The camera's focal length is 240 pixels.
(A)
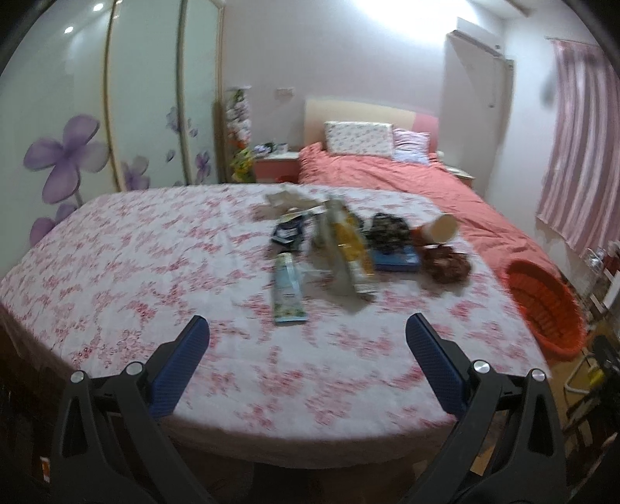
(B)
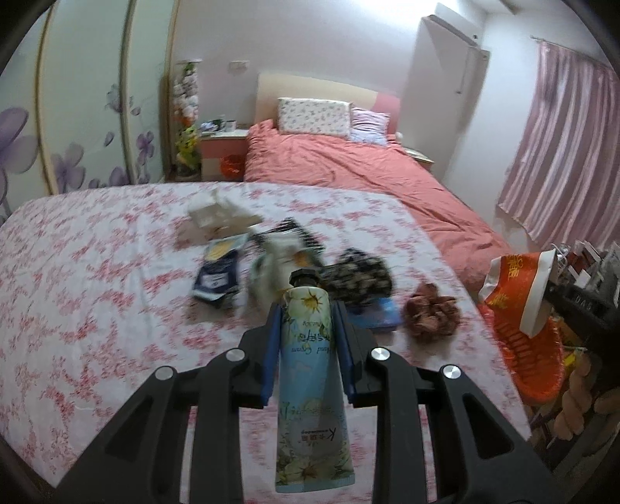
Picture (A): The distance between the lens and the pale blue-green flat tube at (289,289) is 11 inches.
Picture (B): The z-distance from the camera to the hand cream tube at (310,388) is 4 inches.
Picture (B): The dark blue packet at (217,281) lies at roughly 10 inches from the camera.
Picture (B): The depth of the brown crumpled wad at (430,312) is 10 inches.
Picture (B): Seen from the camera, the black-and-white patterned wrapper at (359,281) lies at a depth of 9 inches.
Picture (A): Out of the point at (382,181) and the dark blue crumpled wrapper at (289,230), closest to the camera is the dark blue crumpled wrapper at (289,230).
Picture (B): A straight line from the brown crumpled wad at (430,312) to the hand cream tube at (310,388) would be 9 inches long.
